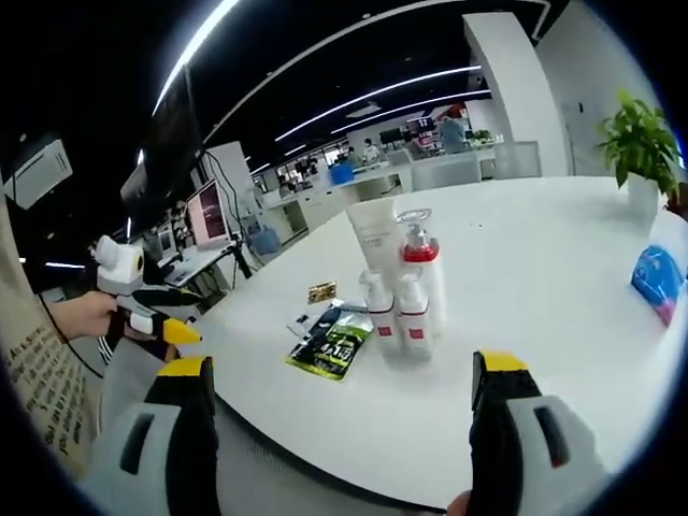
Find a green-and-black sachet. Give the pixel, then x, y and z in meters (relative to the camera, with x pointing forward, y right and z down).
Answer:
(334, 349), at (0.311, -0.011, 0.135)

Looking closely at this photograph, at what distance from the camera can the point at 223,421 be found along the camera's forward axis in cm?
22.8

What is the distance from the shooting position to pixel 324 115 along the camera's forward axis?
445.7 cm

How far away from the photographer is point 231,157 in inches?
159.13

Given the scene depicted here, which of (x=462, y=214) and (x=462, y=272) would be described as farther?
(x=462, y=214)

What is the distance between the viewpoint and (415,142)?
367.0cm

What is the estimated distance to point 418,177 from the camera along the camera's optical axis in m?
1.19

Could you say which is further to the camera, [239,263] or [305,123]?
[305,123]

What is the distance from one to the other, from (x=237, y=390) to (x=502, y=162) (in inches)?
80.36

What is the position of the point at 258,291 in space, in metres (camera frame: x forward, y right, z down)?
(0.614, -0.240, 0.099)

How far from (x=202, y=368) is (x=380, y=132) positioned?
5983 mm

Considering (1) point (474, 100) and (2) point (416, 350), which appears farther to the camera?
(1) point (474, 100)

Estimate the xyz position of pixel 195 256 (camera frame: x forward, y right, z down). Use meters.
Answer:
(0.794, -0.608, -0.004)

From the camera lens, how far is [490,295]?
0.958 ft

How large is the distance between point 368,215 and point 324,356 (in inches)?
8.11

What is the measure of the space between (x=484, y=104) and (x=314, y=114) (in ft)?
13.07

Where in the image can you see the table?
(538, 323)

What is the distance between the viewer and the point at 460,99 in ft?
12.78

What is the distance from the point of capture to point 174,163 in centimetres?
56.8
